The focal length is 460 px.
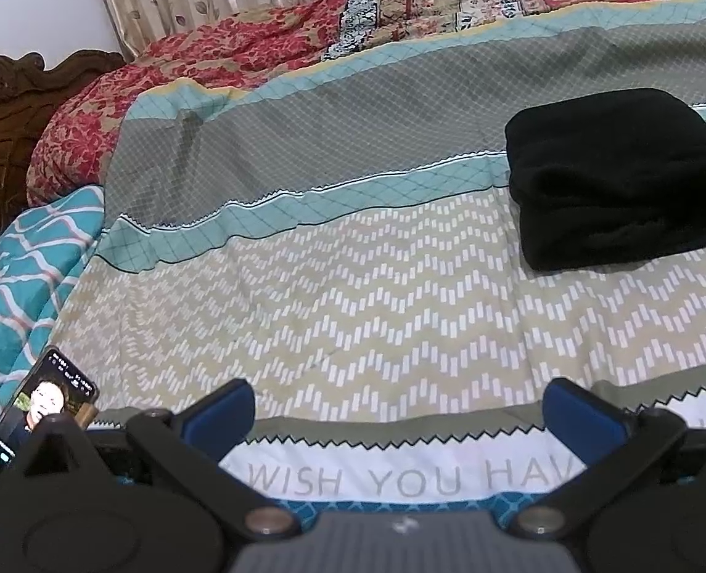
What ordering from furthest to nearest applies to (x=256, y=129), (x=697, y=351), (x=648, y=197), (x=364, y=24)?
(x=364, y=24), (x=256, y=129), (x=648, y=197), (x=697, y=351)

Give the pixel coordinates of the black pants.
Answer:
[631, 177]

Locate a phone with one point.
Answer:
(39,411)

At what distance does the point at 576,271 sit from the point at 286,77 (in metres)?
0.637

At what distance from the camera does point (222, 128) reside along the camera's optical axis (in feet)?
2.389

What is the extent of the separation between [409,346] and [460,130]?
36.4 centimetres

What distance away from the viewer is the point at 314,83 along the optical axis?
703 mm

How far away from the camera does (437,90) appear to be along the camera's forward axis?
0.613 meters

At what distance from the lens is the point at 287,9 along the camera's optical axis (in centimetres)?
101.5

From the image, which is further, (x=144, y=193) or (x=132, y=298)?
(x=144, y=193)

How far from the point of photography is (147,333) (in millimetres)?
478

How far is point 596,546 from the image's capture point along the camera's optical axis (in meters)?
0.048

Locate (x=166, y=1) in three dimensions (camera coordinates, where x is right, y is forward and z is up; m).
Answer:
(-0.621, 1.169, 0.889)

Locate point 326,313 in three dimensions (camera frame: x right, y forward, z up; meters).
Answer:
(-0.022, 0.374, -0.022)

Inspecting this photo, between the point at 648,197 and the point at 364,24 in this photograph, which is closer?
the point at 648,197

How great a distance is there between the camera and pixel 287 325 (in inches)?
15.08

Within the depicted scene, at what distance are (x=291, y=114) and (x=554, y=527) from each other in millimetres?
720

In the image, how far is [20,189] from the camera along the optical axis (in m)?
0.800

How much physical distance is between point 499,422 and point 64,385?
42.2 cm

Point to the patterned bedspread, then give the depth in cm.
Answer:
(394, 297), 36.9 cm
